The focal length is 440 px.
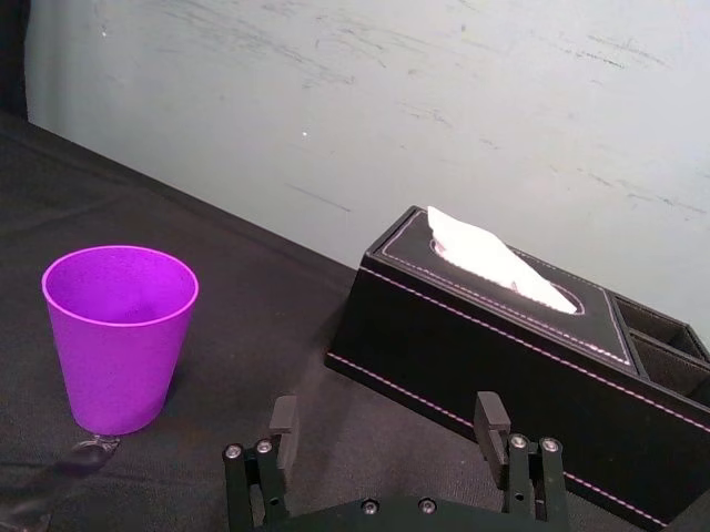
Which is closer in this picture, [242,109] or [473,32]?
[473,32]

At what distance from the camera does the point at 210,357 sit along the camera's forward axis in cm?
28.8

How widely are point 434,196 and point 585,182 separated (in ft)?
0.662

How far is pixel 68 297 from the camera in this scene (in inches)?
8.05

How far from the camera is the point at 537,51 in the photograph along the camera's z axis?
0.538 meters

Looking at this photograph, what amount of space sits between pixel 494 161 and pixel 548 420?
1.383 feet

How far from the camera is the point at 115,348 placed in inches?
7.14

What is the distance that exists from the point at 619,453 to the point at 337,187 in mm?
536

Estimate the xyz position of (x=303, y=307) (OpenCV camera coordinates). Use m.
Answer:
(-0.047, 0.029, 0.367)

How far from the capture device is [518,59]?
21.57 inches

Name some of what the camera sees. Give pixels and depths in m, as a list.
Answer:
- purple cup (120,334): 0.177 m

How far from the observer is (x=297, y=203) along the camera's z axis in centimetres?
73.1

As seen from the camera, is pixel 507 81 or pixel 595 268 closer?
pixel 507 81

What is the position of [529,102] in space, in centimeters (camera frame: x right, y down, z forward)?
(22.0, -22.1, 56.1)

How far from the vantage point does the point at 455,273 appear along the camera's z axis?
0.928 ft

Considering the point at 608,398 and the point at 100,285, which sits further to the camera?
the point at 608,398

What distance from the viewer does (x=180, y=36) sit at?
69.1 cm

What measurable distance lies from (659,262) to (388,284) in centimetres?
49.5
